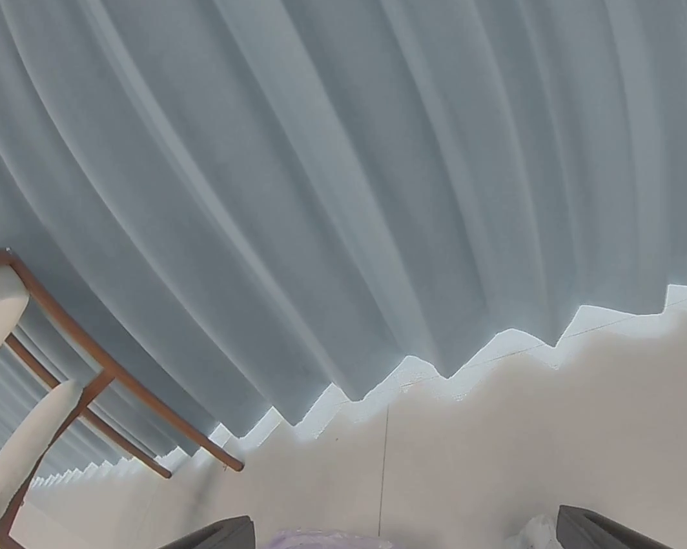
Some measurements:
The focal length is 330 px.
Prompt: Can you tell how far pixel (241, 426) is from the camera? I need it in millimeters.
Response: 798

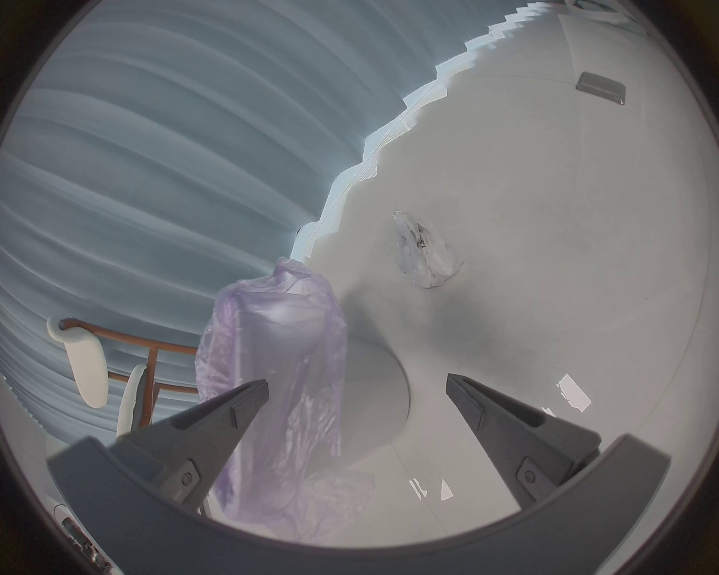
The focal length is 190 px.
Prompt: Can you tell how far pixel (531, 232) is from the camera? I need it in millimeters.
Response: 195

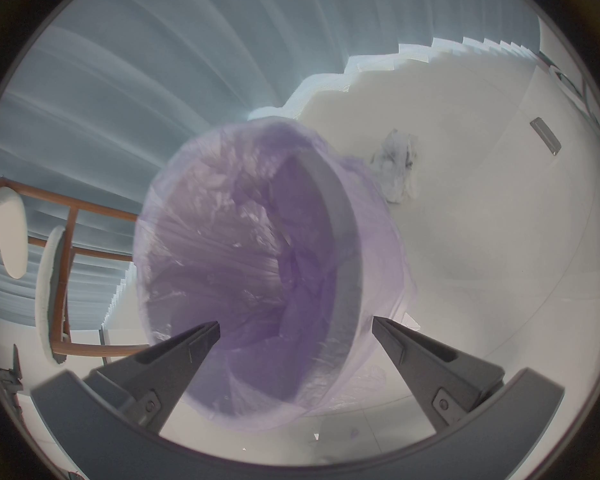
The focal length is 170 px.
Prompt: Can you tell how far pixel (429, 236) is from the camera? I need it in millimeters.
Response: 236

